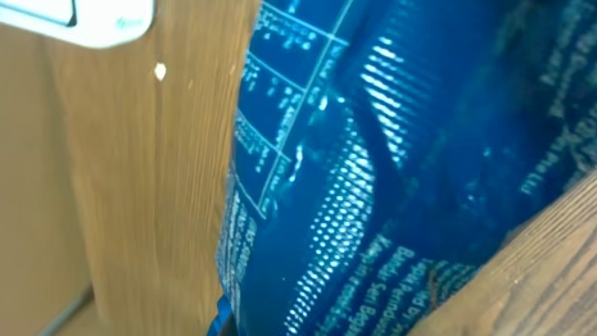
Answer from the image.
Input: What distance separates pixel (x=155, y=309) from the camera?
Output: About 72.5 cm.
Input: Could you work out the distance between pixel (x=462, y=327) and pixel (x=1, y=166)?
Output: I get 56.8 cm.
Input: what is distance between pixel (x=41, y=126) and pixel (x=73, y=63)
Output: Looks like 13.3 cm.
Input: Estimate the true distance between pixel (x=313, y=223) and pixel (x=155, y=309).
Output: Around 75.0 cm.
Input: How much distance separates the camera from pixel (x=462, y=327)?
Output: It's 40.1 cm away.
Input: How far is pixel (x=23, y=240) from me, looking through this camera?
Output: Around 61.3 cm.
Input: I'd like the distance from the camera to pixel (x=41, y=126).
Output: About 53.4 cm.
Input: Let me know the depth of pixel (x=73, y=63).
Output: Estimated at 45.8 cm.
